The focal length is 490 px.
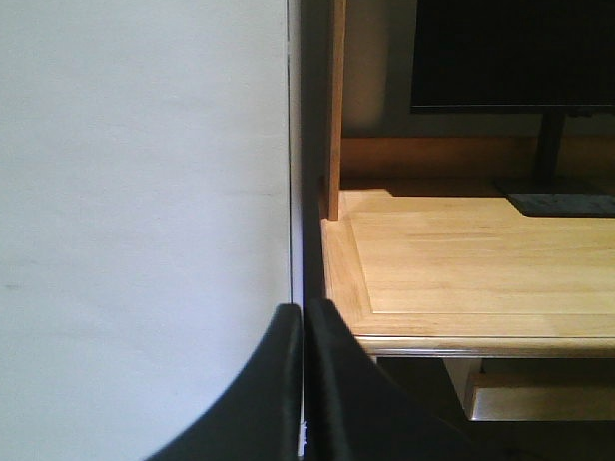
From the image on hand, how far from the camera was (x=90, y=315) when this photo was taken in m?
0.833

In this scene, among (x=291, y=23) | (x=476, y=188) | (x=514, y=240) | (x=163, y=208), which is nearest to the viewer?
(x=291, y=23)

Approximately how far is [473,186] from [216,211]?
479mm

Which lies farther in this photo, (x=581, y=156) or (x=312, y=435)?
(x=581, y=156)

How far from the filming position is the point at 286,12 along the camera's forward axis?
25.28 inches

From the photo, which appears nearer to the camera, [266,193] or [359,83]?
[266,193]

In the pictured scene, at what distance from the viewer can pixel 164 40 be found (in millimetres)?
656

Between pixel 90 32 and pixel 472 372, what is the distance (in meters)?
0.630

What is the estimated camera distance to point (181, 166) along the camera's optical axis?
733 mm

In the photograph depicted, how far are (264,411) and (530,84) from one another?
32.35 inches

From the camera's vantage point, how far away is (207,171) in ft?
2.417

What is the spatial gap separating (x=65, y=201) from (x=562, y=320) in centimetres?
68.3

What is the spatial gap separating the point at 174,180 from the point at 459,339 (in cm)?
46.4

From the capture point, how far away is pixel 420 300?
56.2 cm

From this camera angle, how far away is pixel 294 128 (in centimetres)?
72.0

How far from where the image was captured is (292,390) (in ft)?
0.268

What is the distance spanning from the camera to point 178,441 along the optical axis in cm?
6.7

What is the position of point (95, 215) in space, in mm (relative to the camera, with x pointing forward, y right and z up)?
(760, -326, 24)

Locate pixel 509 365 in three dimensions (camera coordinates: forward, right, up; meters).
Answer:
(0.542, 0.215, -0.144)

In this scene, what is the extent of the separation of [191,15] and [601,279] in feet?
2.003

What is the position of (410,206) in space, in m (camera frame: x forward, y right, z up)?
(0.830, 0.172, 0.041)

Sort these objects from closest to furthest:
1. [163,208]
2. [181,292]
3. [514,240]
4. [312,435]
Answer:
[312,435], [514,240], [163,208], [181,292]

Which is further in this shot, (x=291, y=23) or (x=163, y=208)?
(x=163, y=208)
